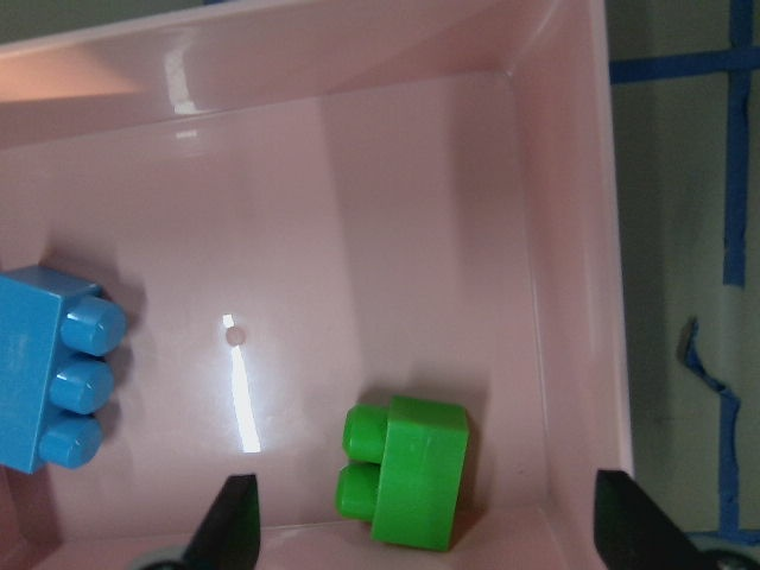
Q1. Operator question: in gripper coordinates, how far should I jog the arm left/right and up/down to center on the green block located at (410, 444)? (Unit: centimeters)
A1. 0.2 cm right and 3.4 cm down.

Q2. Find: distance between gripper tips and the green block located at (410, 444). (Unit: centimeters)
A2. Approx. 11.5 cm.

